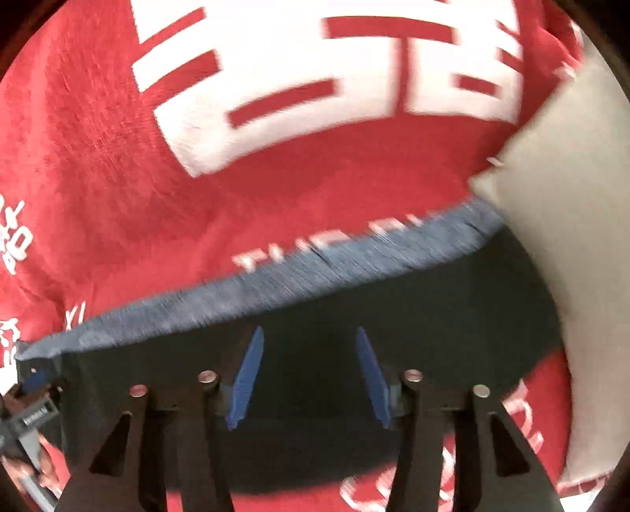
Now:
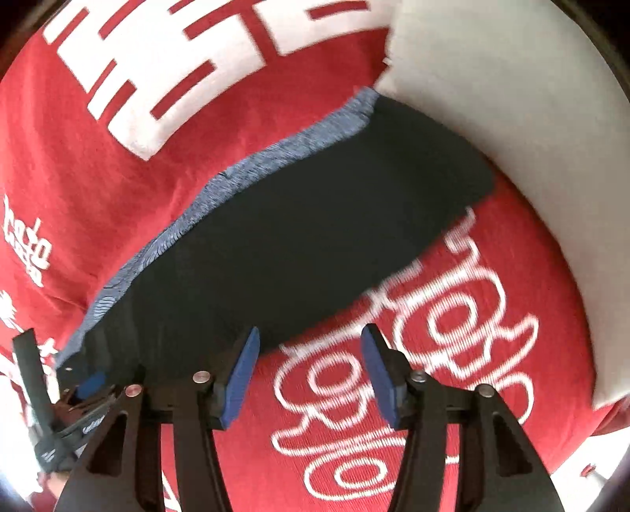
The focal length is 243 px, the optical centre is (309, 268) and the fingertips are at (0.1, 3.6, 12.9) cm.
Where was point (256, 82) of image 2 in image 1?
[368, 132]
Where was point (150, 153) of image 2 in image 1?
[203, 170]
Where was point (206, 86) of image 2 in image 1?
[313, 112]
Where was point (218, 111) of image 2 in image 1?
[310, 150]
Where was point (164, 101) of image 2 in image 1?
[252, 107]
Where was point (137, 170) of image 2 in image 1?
[176, 185]
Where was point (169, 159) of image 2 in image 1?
[225, 185]
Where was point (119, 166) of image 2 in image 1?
[152, 171]
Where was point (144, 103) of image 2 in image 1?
[222, 97]
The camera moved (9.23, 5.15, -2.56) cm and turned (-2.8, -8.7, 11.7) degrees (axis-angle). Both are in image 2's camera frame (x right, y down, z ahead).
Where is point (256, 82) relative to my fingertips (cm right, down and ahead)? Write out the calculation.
Same point in image 1: (368, 132)
Lens distortion: too large to triangulate
Depth ~ 16.7 cm
Right of the camera ~ -4.8 cm
Down from the camera ~ -16.8 cm
Offset = (right, down, depth) - fingertips = (-4.8, -16.8, 16.7) - (0.1, 3.6, 12.9) = (-4.9, -20.4, 3.8) cm
Between the fingers? no
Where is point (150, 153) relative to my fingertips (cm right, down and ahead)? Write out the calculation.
Same point in image 1: (203, 170)
Lens distortion: too large to triangulate
Depth ~ 18.5 cm
Right of the camera ~ -16.0 cm
Down from the camera ~ -11.6 cm
Offset = (right, down, depth) - fingertips = (-16.0, -11.6, 18.5) - (0.1, 3.6, 12.9) = (-16.1, -15.2, 5.6) cm
Between the fingers? no
